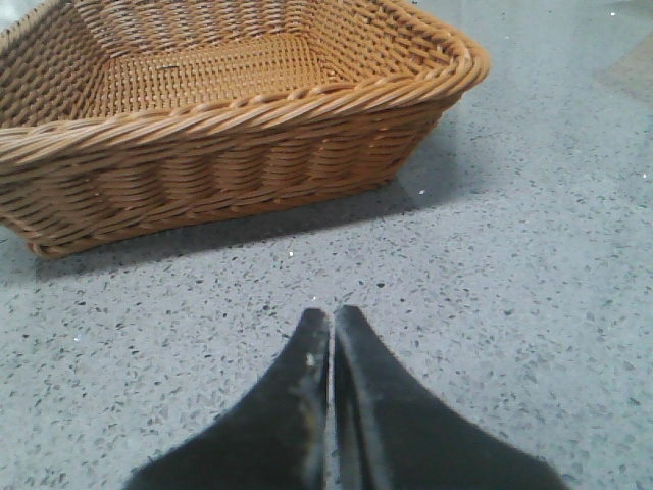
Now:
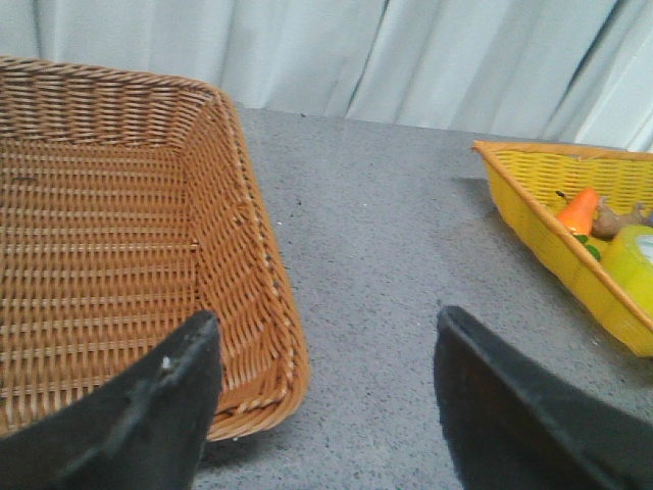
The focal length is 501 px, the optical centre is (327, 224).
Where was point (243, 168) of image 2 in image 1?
out of view
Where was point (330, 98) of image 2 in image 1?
out of view
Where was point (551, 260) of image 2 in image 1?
out of view
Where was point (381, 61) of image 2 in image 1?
out of view
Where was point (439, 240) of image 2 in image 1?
[609, 42]
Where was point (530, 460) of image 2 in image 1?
on the gripper
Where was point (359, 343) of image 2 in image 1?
[542, 119]
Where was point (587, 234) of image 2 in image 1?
out of view
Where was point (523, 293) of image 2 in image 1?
out of view
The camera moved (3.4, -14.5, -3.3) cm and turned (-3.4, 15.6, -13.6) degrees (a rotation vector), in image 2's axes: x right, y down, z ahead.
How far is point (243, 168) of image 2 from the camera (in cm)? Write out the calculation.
Same point in image 1: out of view, so can't triangulate
Estimated depth ≈ 37.1 cm
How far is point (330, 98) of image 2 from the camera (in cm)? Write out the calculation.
Same point in image 1: out of view, so can't triangulate
Estimated depth ≈ 62.0 cm
